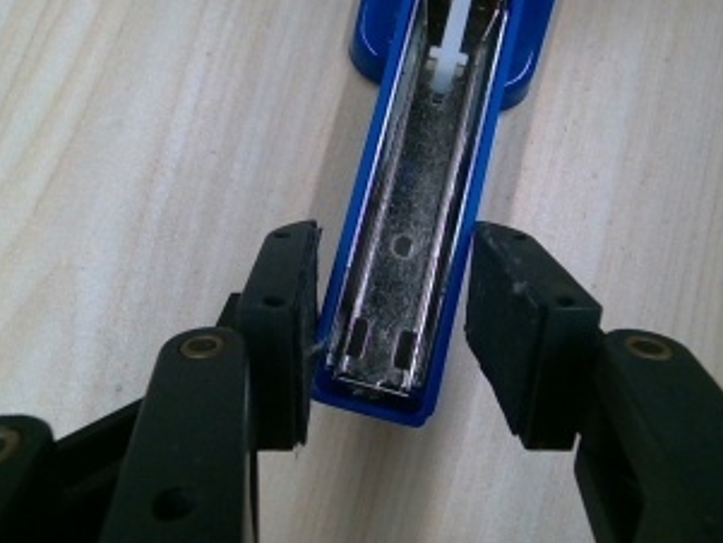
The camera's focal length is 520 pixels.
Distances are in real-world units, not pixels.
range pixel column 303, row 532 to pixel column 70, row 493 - 2.9 inches
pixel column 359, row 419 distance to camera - 5.1 inches
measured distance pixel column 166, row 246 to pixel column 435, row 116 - 3.0 inches
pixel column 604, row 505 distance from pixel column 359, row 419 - 2.7 inches
